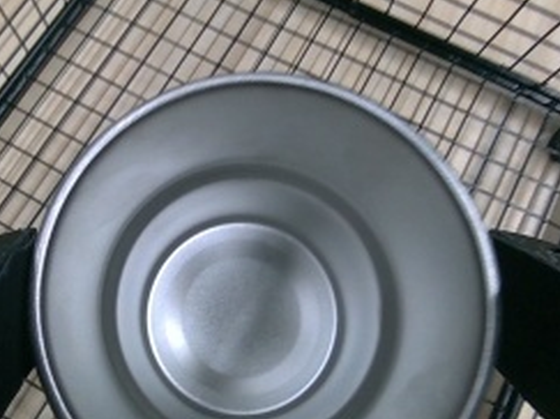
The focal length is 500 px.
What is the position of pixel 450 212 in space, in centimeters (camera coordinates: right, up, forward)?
(2.7, -0.1, 8.4)

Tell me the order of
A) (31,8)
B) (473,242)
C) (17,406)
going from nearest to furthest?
(473,242) < (17,406) < (31,8)

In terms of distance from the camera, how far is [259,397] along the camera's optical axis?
0.087 meters

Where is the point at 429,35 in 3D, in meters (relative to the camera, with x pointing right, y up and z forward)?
(0.057, 0.068, 0.204)

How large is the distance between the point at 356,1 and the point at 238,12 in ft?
0.154

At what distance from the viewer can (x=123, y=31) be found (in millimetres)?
199

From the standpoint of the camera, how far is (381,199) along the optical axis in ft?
0.285

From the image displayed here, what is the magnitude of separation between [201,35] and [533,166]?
0.450 feet

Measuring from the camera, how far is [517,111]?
0.205 metres

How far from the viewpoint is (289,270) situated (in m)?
0.092

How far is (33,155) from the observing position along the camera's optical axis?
0.593 ft

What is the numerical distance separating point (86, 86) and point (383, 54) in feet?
0.389

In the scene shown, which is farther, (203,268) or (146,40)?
(146,40)

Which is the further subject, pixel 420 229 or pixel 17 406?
pixel 17 406

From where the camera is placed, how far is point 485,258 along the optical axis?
8.3 centimetres

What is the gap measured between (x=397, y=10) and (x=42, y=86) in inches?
5.90

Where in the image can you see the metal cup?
(263, 288)

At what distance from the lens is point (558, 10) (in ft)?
0.744
